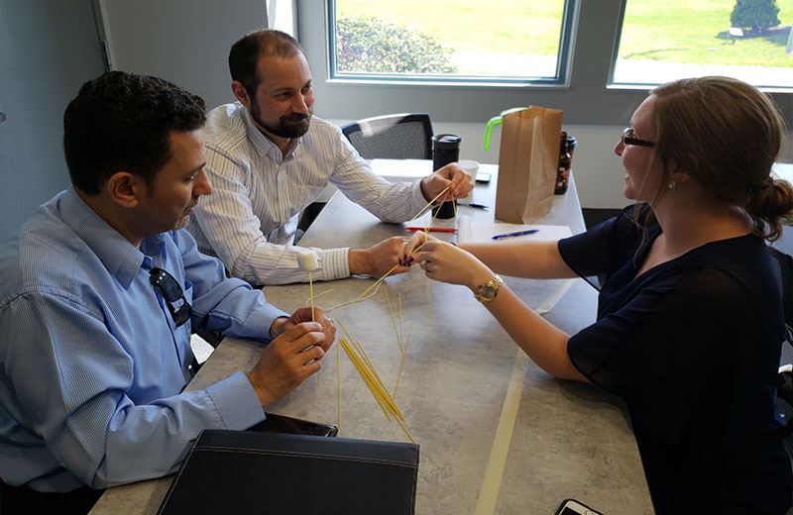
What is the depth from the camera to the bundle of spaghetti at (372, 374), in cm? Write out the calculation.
Opposite edges: (338, 322), (414, 441)
Actual span across the view: about 30.4 cm
Apparent span = sqrt((414 - 338)^2 + (441 - 322)^2) = 141 px
Focal length: about 550 px
Distance from the camera = focal length * actual span / apparent span = 550 * 30.4 / 141 = 118.6 cm
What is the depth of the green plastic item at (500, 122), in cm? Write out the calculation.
Opposite edges: (525, 106), (484, 150)
Actual span across the view: about 22.3 cm
Apparent span = sqrt((525 - 484)^2 + (150 - 106)^2) = 60 px
Distance from the camera = focal length * actual span / apparent span = 550 * 22.3 / 60 = 204.4 cm
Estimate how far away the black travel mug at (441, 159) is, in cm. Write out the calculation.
Opposite edges: (447, 133), (443, 219)
Actual span across the view: about 32.5 cm
Apparent span = sqrt((447 - 443)^2 + (219 - 133)^2) = 86 px
Distance from the camera = focal length * actual span / apparent span = 550 * 32.5 / 86 = 207.8 cm
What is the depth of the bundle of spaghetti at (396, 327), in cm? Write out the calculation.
Opposite edges: (385, 287), (404, 359)
Actual span across the view: about 18.4 cm
Apparent span = sqrt((404 - 385)^2 + (359 - 287)^2) = 74 px
Distance from the camera = focal length * actual span / apparent span = 550 * 18.4 / 74 = 136.8 cm
